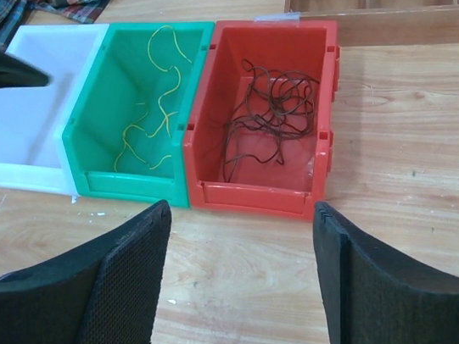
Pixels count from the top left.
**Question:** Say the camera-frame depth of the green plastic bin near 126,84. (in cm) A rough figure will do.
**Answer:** 41 cm

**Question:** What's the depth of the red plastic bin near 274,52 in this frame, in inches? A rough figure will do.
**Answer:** 15 in

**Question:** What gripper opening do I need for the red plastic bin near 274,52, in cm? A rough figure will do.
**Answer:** 12 cm

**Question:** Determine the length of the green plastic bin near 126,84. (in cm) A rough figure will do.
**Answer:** 18 cm

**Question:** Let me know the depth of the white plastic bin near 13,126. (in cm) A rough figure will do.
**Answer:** 41 cm

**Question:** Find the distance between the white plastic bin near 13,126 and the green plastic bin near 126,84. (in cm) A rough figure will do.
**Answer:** 14 cm

